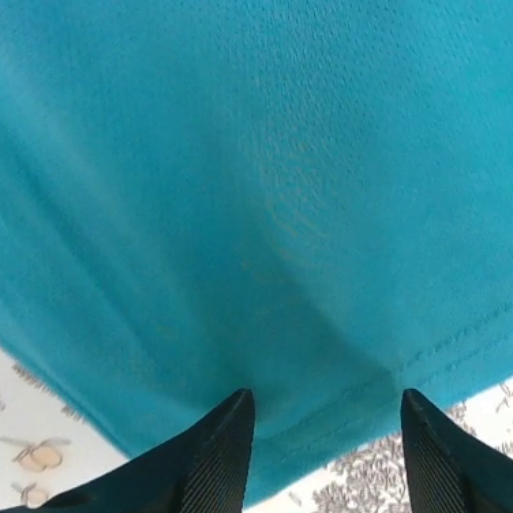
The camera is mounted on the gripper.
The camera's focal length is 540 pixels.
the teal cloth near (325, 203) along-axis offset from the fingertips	2 cm
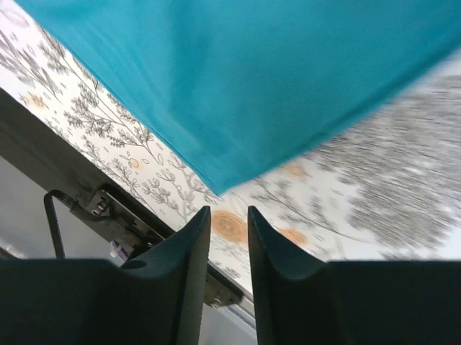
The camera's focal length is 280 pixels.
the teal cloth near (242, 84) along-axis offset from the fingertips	6 cm
